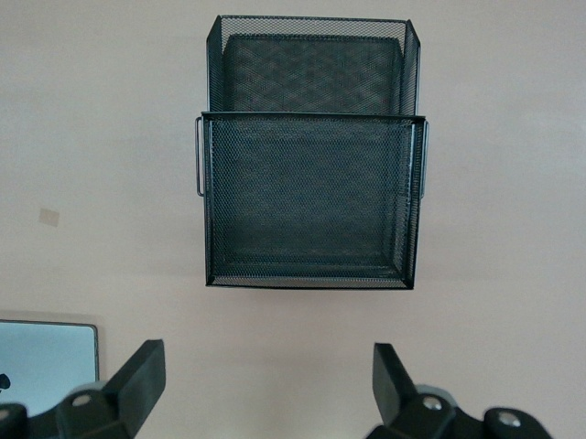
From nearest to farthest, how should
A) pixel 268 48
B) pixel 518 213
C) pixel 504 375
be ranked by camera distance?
pixel 268 48
pixel 518 213
pixel 504 375

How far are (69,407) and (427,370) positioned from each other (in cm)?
61.1

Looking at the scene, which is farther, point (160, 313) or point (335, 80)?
point (160, 313)

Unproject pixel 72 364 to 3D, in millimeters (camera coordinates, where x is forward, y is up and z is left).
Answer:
(591, -242, 375)

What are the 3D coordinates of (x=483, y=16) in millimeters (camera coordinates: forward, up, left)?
(514, 299, -276)

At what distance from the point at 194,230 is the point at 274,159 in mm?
169

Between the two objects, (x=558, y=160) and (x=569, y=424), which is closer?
(x=558, y=160)

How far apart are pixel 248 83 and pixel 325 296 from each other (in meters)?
0.354

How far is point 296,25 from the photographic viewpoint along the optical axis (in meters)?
0.504

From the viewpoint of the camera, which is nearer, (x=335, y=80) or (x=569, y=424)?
(x=335, y=80)

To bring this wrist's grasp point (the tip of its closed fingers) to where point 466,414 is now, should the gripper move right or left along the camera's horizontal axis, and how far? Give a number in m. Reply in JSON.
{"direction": "right", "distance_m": 0.062}

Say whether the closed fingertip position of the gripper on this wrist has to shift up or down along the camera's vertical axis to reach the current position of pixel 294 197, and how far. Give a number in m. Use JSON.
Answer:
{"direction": "up", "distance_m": 0.097}

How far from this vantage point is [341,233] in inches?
22.07

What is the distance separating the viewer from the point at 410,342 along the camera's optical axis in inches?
23.30

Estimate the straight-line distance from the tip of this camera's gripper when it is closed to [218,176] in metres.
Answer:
0.307

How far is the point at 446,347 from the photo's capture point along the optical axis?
594mm

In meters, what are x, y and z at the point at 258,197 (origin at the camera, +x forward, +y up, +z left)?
(0.551, 0.037, 0.057)

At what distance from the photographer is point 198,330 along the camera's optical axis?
58.7 cm

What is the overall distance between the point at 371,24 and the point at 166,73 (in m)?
0.311

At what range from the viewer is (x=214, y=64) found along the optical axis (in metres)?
0.423

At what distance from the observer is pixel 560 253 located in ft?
1.868

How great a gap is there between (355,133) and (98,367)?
1.886ft

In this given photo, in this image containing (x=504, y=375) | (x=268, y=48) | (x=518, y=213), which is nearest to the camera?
(x=268, y=48)

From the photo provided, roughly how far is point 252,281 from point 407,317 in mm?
301

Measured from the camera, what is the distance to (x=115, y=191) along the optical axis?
0.551 meters

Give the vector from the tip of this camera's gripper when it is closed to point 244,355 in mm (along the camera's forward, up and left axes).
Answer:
(431, -167, 76)

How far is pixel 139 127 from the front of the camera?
53.6 cm
